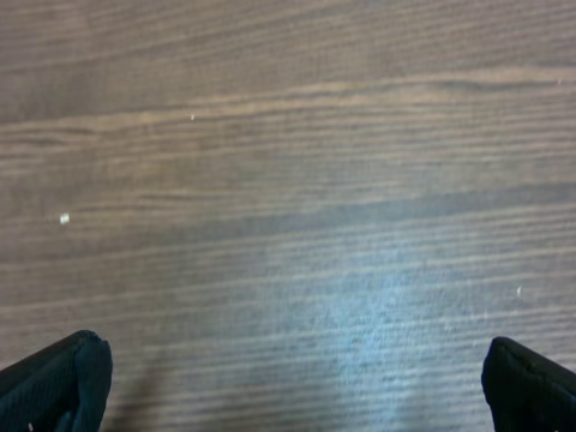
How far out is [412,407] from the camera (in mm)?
135

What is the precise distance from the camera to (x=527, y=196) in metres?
0.170

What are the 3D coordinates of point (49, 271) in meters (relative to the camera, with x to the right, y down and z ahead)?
(-0.100, 0.023, 0.164)

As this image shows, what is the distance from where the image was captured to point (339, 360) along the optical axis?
143mm

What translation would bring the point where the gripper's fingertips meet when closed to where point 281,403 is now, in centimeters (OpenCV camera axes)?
(-0.3, 3.3, 4.2)

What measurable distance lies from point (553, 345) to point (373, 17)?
7.54 inches

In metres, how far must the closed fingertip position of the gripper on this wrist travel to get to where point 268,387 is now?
0.054

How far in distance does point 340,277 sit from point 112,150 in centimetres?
12.6

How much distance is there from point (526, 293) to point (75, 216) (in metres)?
0.193

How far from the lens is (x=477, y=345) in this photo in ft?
0.471

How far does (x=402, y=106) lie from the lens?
0.196 meters

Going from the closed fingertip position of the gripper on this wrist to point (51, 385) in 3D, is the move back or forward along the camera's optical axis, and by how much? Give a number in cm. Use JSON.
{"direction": "back", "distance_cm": 1.8}

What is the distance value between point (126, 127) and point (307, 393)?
151 mm

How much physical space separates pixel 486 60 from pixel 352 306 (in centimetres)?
15.5

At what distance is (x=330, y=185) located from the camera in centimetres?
17.7

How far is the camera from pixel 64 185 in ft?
0.602

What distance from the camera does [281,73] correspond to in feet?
0.688

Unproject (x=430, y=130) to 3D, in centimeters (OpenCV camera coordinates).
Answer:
(6.9, -4.2, 18.9)

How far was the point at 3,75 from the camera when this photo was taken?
0.716 ft

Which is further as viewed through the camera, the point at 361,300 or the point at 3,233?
the point at 3,233

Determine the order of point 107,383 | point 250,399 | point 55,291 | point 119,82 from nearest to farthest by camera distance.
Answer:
point 107,383 < point 250,399 < point 55,291 < point 119,82

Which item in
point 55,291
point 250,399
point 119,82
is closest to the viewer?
point 250,399

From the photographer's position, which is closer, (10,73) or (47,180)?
(47,180)

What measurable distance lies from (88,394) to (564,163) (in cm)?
20.5

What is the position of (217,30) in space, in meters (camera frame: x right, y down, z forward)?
(-0.041, -0.108, 0.227)

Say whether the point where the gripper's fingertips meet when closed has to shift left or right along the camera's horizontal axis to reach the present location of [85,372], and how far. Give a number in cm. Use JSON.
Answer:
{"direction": "left", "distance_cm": 4.7}
